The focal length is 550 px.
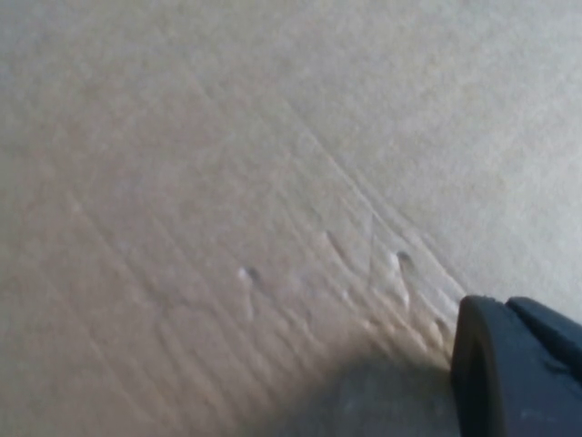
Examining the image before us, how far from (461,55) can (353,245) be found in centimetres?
6.8

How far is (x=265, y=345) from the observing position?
0.12 m

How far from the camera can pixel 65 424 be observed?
0.346ft

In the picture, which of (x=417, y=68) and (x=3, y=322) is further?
(x=417, y=68)

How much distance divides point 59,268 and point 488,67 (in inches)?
4.80

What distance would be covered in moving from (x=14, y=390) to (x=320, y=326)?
0.06 metres

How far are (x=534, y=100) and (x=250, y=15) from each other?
8.0 cm

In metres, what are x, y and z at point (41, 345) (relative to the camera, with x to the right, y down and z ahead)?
(-0.049, 0.024, 0.110)

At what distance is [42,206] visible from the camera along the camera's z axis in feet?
0.39

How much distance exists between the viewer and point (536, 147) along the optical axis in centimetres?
14.6

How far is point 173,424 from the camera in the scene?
0.11 meters

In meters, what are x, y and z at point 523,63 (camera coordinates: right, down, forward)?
(0.065, -0.045, 0.157)

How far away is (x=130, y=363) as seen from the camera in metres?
0.11

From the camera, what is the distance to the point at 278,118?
139mm

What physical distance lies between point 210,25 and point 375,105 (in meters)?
0.05

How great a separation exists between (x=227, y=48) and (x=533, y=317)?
9.6cm

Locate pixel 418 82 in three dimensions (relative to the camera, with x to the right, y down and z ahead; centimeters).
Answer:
(3.4, -3.8, 14.9)

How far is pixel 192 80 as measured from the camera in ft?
0.46

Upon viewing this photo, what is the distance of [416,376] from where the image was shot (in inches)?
4.66
